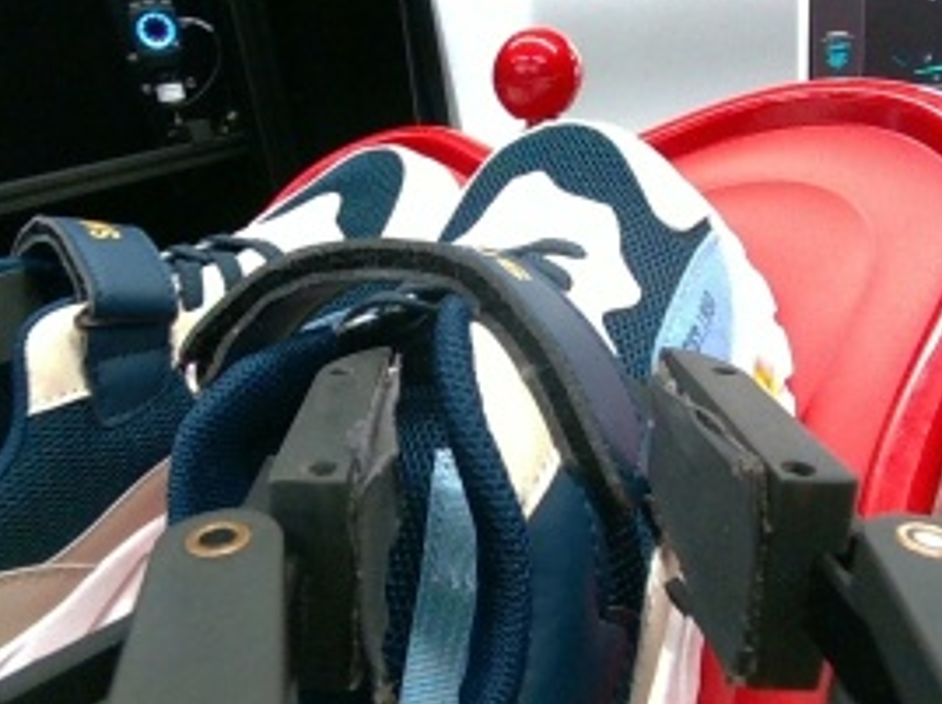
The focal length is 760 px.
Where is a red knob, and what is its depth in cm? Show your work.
Pixel: (537, 64)
Endpoints: (495, 77), (579, 77)
Size in the image = 579 − 495 = 84 px
Real size ≈ 2.9 cm
Distance = focal length × real size / size in the image = 760 × 2.9 / 84 = 26.2 cm
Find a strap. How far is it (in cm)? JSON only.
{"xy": [134, 278], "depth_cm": 20.2}
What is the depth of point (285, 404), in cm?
11.1
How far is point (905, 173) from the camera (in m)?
0.21
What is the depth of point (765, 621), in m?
0.07
